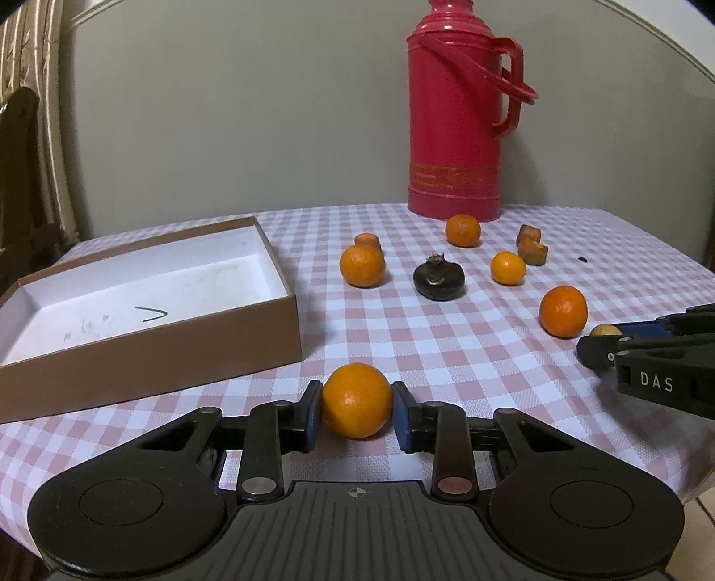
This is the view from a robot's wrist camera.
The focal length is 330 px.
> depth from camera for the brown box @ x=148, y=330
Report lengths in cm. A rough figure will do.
16 cm or so.
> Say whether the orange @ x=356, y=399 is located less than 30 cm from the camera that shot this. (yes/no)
Yes
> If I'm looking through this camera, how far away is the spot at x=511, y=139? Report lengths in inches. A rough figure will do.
About 21 in from the camera.
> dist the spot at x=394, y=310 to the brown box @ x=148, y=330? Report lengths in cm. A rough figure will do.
Somewhere around 18 cm.
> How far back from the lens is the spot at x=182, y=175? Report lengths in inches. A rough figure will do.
Looks like 21 in.
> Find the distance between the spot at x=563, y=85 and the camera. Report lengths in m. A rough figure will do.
It's 0.47 m away.
